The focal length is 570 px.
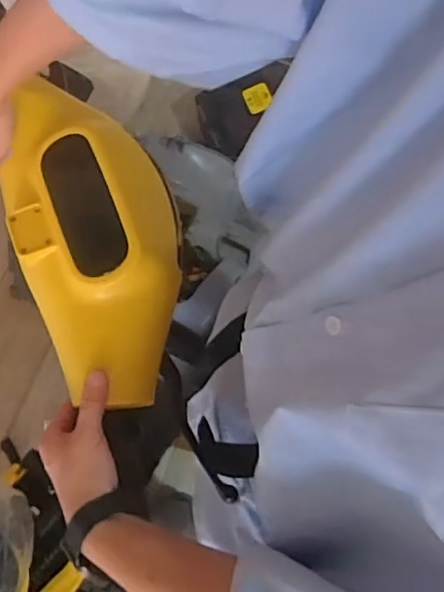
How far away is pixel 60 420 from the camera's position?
0.54 meters

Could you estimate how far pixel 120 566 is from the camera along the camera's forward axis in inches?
16.78

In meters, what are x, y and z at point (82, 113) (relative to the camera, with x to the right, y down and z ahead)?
(-0.145, -0.189, 0.559)

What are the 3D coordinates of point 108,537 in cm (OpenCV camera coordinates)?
(-9.2, 18.3, 44.8)

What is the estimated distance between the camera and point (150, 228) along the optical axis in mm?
552

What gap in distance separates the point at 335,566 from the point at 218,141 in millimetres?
1353

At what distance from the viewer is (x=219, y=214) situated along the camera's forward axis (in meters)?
1.57

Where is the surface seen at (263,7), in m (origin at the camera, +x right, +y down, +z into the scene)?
(0.023, -0.184, 0.365)

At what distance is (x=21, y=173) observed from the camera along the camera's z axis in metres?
0.54

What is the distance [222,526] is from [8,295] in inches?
41.23

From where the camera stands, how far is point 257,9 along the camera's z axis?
14.49 inches

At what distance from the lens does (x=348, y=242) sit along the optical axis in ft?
1.21

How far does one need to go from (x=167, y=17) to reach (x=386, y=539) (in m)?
0.36

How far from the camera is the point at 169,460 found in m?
1.47

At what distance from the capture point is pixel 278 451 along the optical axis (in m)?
0.39
